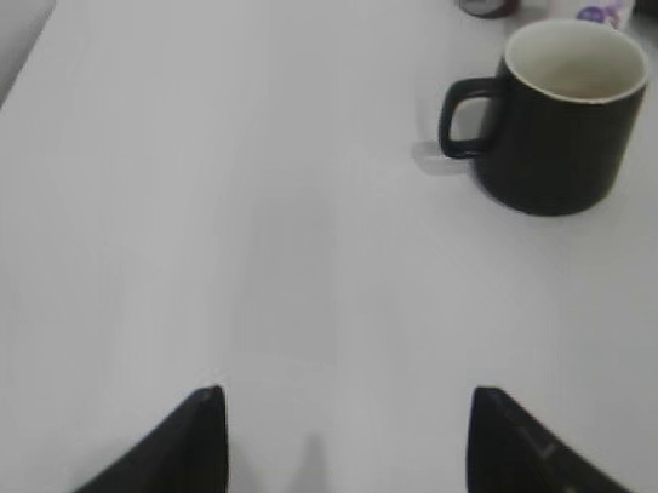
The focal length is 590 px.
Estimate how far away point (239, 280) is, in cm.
35.1
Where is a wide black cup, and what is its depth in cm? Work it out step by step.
Pixel: (561, 115)
Endpoints: (457, 82), (628, 140)
Apparent span = sqrt((628 - 457)**2 + (140 - 82)**2) = 181 px
Physical span ~ 10.4 cm
Distance = focal length * physical span / apparent span = 590 * 10.4 / 181 = 33.9 cm
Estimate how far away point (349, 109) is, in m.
0.452
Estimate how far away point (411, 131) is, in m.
0.433
